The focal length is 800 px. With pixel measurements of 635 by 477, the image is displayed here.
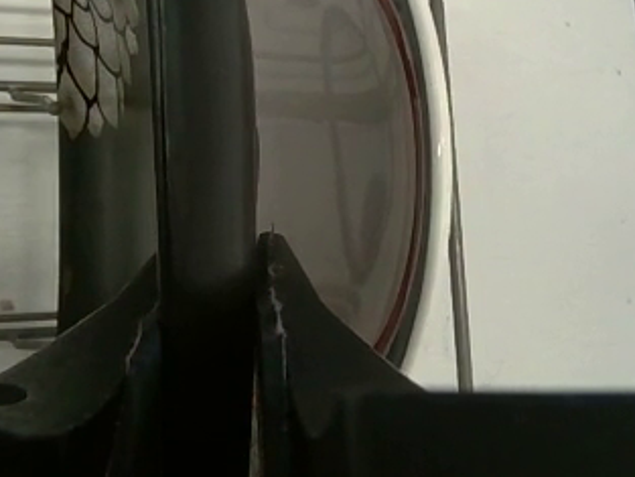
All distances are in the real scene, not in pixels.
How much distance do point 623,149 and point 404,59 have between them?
0.354 meters

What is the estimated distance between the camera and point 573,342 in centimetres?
47.0

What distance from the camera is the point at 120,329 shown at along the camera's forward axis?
9.4 centimetres

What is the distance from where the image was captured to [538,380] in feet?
1.504

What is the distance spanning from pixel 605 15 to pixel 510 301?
0.196 m

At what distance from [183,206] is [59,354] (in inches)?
1.06

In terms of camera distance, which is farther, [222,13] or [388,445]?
[222,13]

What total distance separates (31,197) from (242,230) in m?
0.273

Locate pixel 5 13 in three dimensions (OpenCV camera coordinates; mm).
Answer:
(-147, -105, 355)

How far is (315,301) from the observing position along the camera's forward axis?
0.107 metres

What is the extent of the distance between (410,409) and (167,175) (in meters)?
0.073

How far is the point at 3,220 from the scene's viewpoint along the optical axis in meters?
0.351

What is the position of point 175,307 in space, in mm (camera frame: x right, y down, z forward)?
(-19, 9, 105)

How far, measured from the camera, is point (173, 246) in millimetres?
105

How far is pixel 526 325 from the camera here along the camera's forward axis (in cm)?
45.9

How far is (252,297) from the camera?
115 millimetres

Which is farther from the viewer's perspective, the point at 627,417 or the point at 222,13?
the point at 222,13

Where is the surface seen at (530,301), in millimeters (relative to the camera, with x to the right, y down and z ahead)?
(119, 34, 461)

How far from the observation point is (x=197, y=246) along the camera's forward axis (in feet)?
0.347
